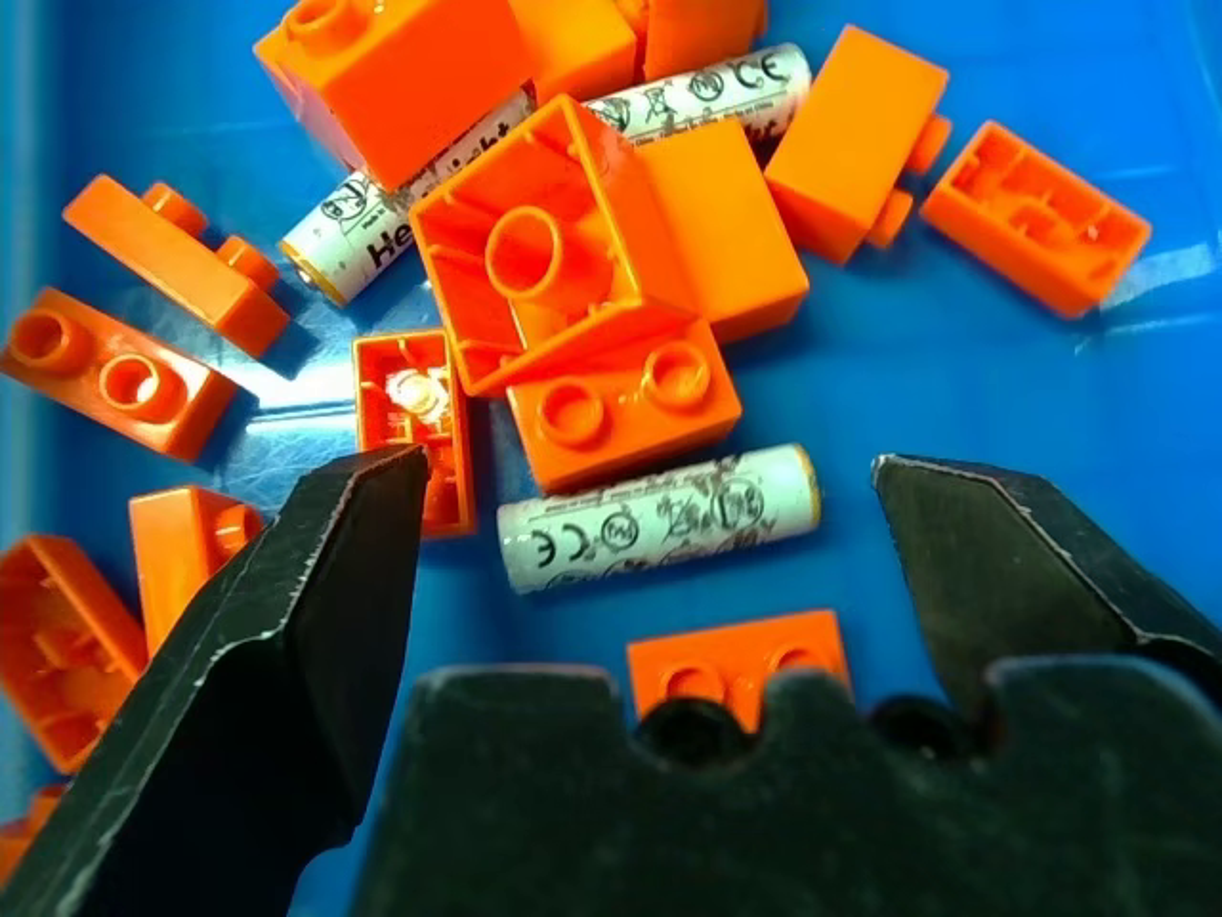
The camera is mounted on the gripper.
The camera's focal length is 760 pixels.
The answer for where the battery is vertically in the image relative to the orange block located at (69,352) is down.
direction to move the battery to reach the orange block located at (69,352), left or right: left
